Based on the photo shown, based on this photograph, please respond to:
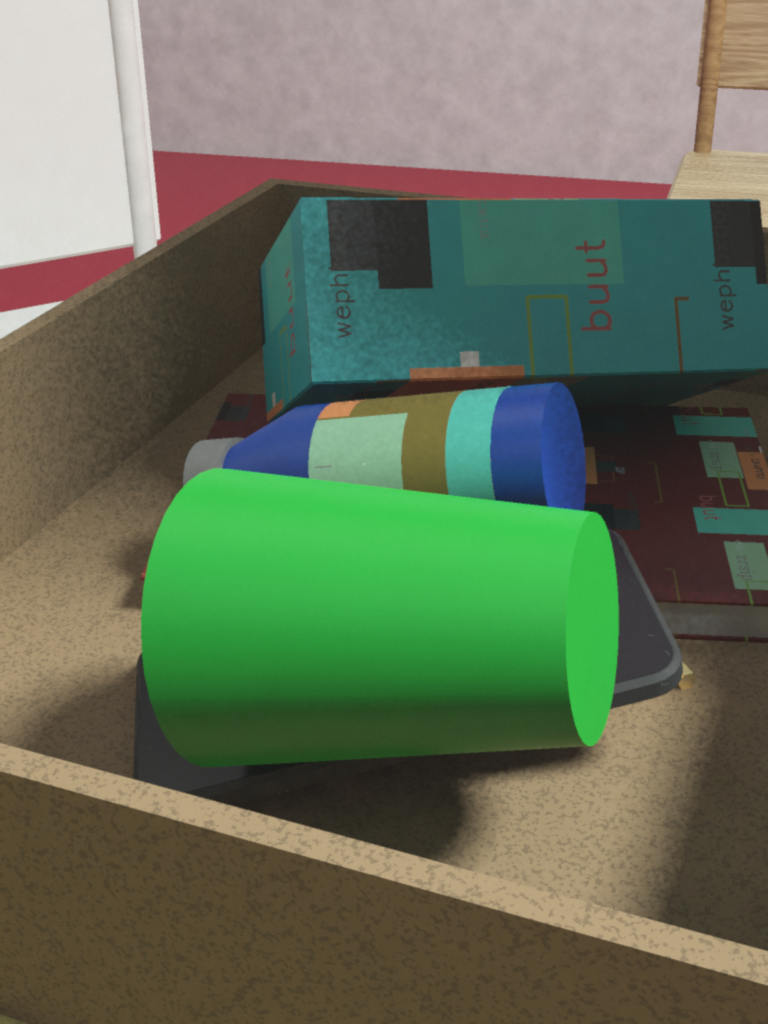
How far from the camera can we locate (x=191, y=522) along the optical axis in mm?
311

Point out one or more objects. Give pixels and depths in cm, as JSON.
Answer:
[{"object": "cup", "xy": [373, 622], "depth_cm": 29.0}]

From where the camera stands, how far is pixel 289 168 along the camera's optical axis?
3.826 metres

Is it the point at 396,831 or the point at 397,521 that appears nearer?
the point at 397,521

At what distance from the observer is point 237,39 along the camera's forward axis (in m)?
3.786

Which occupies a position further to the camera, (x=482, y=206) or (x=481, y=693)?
(x=482, y=206)

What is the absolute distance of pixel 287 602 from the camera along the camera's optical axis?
29.6cm

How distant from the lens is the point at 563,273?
0.457 metres

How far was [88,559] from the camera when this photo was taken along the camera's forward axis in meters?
0.466

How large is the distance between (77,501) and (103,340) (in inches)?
2.42

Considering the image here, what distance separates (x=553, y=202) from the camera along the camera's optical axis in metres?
0.458

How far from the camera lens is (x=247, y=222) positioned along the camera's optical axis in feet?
1.956

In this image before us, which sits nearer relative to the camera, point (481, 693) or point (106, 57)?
point (481, 693)

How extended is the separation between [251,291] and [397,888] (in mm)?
419

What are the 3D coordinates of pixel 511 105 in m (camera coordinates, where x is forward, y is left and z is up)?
(3.658, -0.350, 1.117)

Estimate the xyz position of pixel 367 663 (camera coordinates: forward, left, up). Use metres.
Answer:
(0.291, 0.004, -0.033)

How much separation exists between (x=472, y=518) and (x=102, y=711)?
15.0 centimetres

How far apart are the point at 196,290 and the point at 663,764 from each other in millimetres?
299
